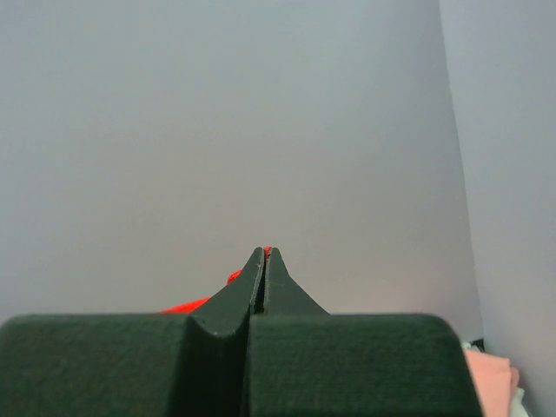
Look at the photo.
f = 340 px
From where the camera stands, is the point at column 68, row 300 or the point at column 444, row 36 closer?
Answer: point at column 444, row 36
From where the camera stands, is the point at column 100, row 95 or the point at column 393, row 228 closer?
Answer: point at column 100, row 95
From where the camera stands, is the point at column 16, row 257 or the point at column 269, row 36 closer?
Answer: point at column 269, row 36
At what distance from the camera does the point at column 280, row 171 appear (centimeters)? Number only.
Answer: 63.9
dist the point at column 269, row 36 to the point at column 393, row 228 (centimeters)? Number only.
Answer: 42.6
